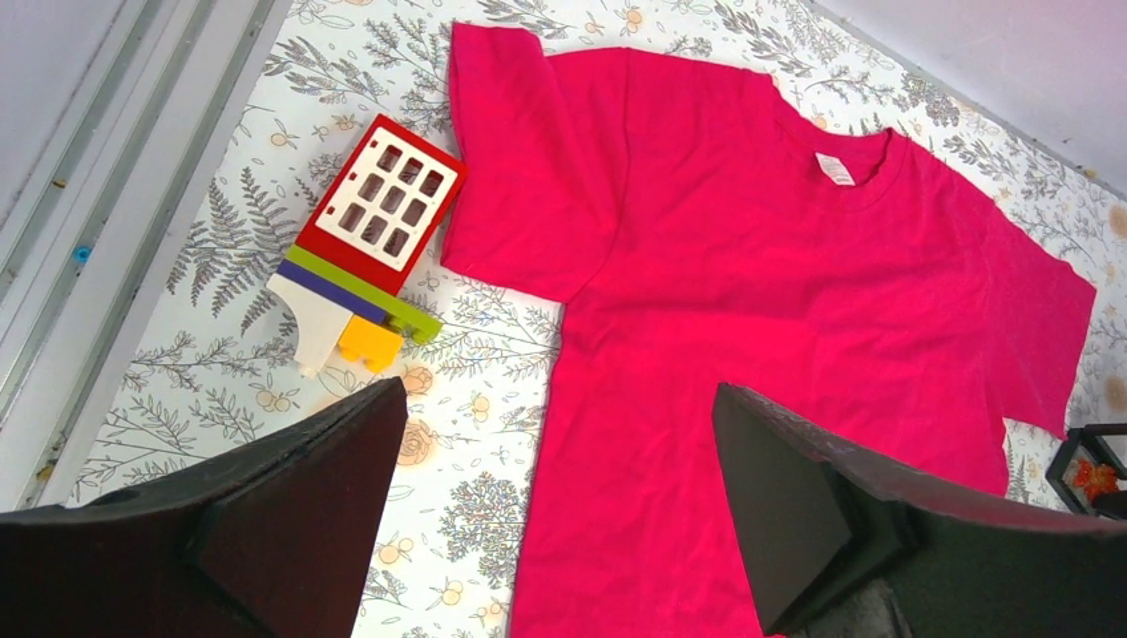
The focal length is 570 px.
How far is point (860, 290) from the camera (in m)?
0.492
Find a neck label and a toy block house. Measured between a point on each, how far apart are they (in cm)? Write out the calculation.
Neck label: pixel (835, 169), depth ~ 50.1 cm
Toy block house: pixel (372, 246), depth ~ 33.3 cm
Offset in the image plane ~ 36.2 cm
Depth offset = 50.1 - 33.3 = 16.8 cm
Straight-line distance = sqrt(offset in the image plane**2 + depth offset**2) = sqrt(36.2**2 + 16.8**2) = 39.9 cm
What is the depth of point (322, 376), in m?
0.345
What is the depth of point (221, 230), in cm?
33.7
